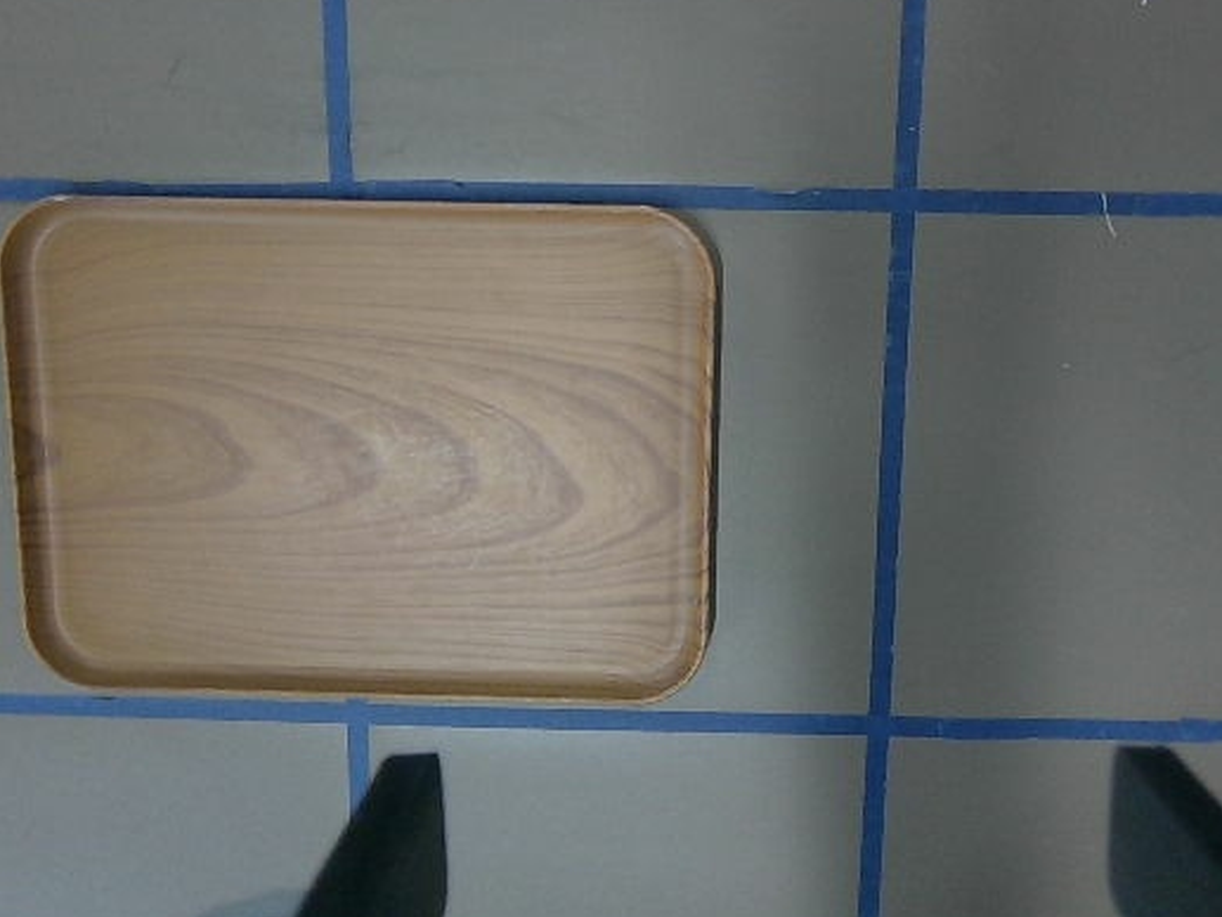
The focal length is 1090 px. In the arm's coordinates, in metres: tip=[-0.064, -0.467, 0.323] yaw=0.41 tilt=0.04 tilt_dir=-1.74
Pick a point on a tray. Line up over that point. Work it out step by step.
Tray: pixel (365, 450)
Where the gripper would land: (730, 408)
Offset right in the picture ≈ -0.163 m
Offset up in the picture ≈ -0.017 m
Picture right, in the arm's axes = (cos(yaw), sin(yaw)) = (cos(0.41), sin(0.41)) = (0.917, 0.399)
Picture up, in the arm's axes = (-sin(yaw), cos(yaw)) = (-0.399, 0.917)
Move = offset right × picture right + offset up × picture up = -0.163 × (0.917, 0.399) + (-0.017) × (-0.399, 0.917) = (-0.143, -0.081) m
Target = tip + move = (-0.064, -0.467) + (-0.143, -0.081) = (-0.207, -0.548) m
Distance to move = √((-0.143)² + (-0.081)²) = 0.164 m
Lined up before moving (within 0.02 m)? 0.164 ≥ 0.02, so no
